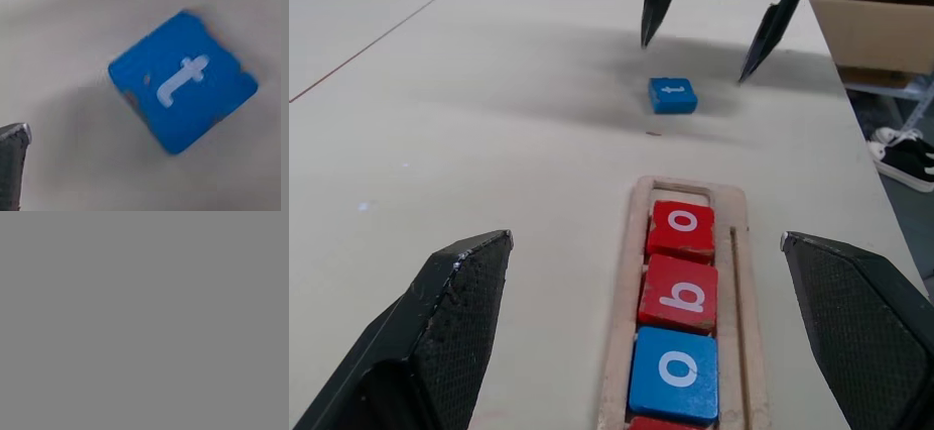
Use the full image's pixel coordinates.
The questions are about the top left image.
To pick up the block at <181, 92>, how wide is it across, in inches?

1.2

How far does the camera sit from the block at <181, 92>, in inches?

4.5

